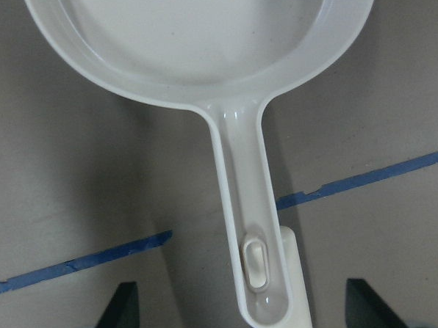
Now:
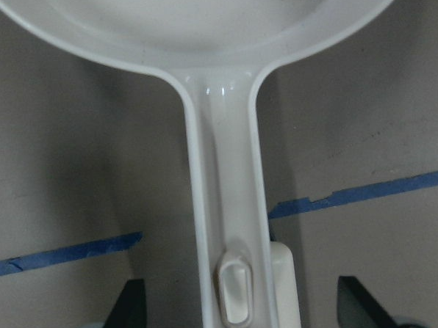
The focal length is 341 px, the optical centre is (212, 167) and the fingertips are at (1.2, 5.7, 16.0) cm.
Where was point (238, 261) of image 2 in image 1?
[256, 239]
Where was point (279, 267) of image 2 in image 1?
[286, 244]
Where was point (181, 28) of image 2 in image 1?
[195, 67]
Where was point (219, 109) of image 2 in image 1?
[233, 129]
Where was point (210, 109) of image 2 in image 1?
[227, 129]
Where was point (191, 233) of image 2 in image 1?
[212, 228]
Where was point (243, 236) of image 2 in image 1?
[258, 221]
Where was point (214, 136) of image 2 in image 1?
[231, 149]
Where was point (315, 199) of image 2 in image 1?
[308, 192]
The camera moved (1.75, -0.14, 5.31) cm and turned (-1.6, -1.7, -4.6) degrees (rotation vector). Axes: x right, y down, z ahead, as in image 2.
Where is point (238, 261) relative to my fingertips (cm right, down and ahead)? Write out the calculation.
Same point in image 1: (256, 239)
Lens distortion: small
Without the rotation = (256, 239) rotated by (1.6, 1.7, 4.6) degrees = (261, 233)
Shift in y = 233 - 261 = -28 px
Pixels from centre = 233 - 167 = 66 px
Depth = (focal length · move down - pixels from centre · move ahead) / shift = (341 · (-0.14) - 66 · 5.31) / (-28) = (-47.74 - 350.46) / (-28) = -398.2 / (-28) = 14.2 cm
Right of the camera = (x - centre x) · depth / focal length = (238 - 212) · 14.2 / 341 = 1.1 cm
Down from the camera = (y - centre y) · depth / focal length = (261 - 167) · 14.2 / 341 = 3.9 cm
Offset = (right, down, depth) - fingertips = (1.1, 3.9, 14.2) - (1.2, 5.7, 16.0) = (-0.1, -1.8, -1.8) cm
Between the fingers? no
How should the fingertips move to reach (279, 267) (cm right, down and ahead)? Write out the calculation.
Same point in image 1: (286, 244)
Lens distortion: small
Without the rotation = (286, 244) rotated by (1.6, 1.7, 4.6) degrees = (290, 241)
Shift in y = 241 - 267 = -26 px
Pixels from centre = 241 - 167 = 74 px
Depth = (focal length · move down - pixels from centre · move ahead) / shift = (341 · (-0.14) - 74 · 5.31) / (-26) = (-47.74 - 392.94) / (-26) = -440.68 / (-26) = 16.9 cm
Right of the camera = (x - centre x) · depth / focal length = (279 - 212) · 16.9 / 341 = 3.3 cm
Down from the camera = (y - centre y) · depth / focal length = (267 - 167) · 16.9 / 341 = 5.0 cm
Offset = (right, down, depth) - fingertips = (3.3, 5.0, 16.9) - (1.2, 5.7, 16.0) = (2.1, -0.7, 0.9) cm
Between the fingers? maybe
